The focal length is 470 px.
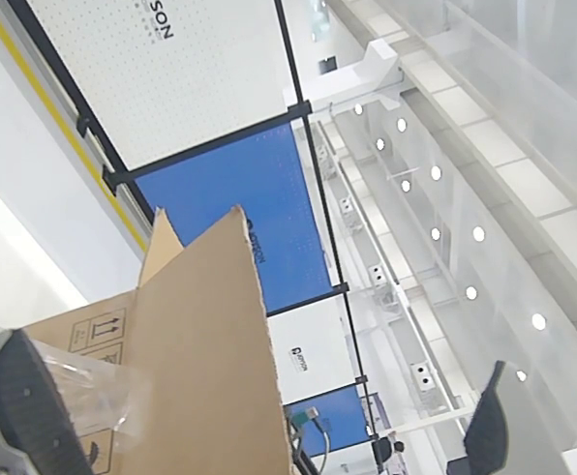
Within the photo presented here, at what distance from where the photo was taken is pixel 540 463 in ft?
0.280

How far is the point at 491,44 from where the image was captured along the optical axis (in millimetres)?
6712

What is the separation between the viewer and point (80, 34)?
225.4 cm

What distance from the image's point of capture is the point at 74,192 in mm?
2192

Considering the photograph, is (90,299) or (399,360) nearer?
(90,299)

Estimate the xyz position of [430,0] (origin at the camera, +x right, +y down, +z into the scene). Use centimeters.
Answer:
(202.0, -336.8, 752.5)

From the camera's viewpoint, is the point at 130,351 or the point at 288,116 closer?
the point at 130,351

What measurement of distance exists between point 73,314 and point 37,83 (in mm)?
2217

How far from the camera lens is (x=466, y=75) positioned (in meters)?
7.185

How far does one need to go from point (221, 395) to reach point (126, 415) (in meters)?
0.073

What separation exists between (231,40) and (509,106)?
5.323 metres

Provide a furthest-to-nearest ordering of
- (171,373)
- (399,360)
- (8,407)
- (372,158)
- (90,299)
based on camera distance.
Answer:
(372,158)
(399,360)
(90,299)
(171,373)
(8,407)

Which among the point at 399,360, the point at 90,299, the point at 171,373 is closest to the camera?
the point at 171,373

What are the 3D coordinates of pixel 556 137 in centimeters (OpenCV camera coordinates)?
(321.8, -118.3, 603.7)

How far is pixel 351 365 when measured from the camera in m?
4.130

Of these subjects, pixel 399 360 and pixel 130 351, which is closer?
pixel 130 351

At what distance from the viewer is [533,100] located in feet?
20.472

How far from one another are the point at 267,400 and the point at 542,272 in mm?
6490

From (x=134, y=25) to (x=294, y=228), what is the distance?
4.762ft

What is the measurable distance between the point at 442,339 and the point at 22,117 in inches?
261.38

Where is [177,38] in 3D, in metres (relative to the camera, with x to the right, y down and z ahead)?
(-0.522, -0.919, 2.357)

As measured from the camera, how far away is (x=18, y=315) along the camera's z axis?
46.2 cm

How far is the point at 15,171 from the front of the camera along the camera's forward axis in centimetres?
177.8
